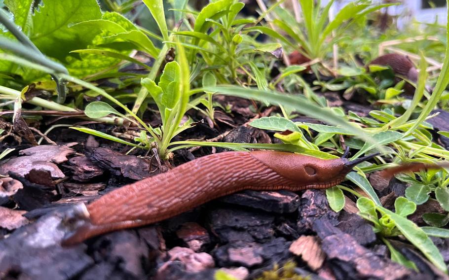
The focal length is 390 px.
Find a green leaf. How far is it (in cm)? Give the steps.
Location: (294, 105)
Endpoints: (203, 88), (382, 148)
Size in the image = √((382 − 203)² + (148 − 88)²) = 189 px
Actual size ≈ 5.6 cm
Distance = focal length × actual size ÷ size in the image = 390 × 5.6 ÷ 189 = 11.6 cm
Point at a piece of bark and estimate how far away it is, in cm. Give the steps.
Location: (266, 200)
Endpoints: (221, 198), (298, 203)
Size in the image = √((298 − 221)² + (203 − 198)²) = 77 px
Actual size ≈ 2.8 cm
Distance = focal length × actual size ÷ size in the image = 390 × 2.8 ÷ 77 = 14.2 cm
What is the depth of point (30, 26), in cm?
18.2
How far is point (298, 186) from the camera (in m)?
0.15
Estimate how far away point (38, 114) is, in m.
0.18
